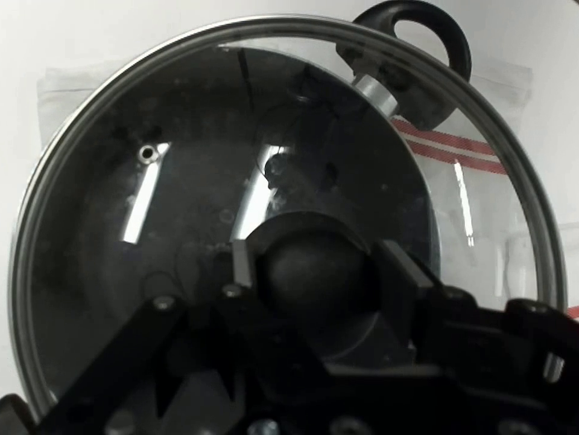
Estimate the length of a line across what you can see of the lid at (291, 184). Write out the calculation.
Real size ≈ 24.1 cm
Edges: (14, 243), (515, 138)
Size in pixels = √((515 − 14)² + (243 − 138)²) = 512 px
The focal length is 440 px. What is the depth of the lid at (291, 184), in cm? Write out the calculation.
Depth = focal length × real size ÷ size in pixels = 440 × 24.1 ÷ 512 = 20.7 cm
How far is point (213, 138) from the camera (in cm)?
22.4
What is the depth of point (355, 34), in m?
0.222
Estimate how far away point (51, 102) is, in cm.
35.9
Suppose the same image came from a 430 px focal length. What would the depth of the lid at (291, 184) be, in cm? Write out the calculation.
Depth = focal length × real size ÷ size in pixels = 430 × 24.1 ÷ 512 = 20.2 cm
